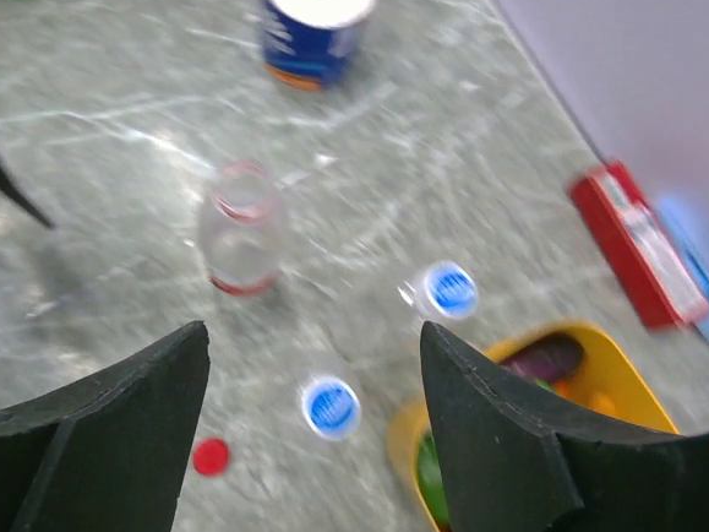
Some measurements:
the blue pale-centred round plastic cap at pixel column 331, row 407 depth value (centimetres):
25.1
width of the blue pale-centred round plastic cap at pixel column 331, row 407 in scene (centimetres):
3.3
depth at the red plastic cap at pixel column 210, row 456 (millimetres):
420
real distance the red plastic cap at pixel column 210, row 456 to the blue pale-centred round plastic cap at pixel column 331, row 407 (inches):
8.6
